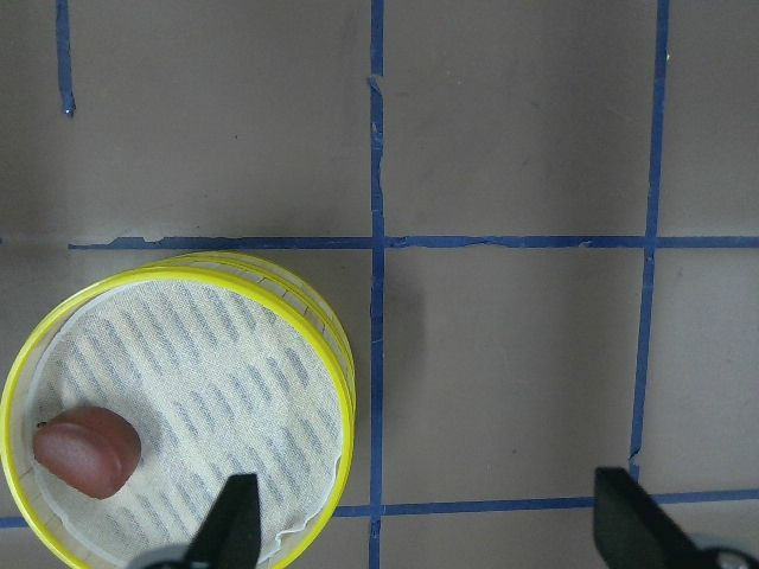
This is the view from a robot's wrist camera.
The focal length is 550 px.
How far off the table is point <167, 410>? ~8.6 centimeters
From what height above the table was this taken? ~45.6 centimeters
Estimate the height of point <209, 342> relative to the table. ~8.8 centimeters
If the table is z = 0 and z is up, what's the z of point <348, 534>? ~0.0 centimeters
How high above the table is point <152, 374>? ~8.7 centimeters
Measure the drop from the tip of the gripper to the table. ~30.6 centimeters
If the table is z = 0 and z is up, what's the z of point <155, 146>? ~0.0 centimeters
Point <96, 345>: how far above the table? ~8.9 centimeters
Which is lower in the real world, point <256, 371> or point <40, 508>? Point <256, 371>
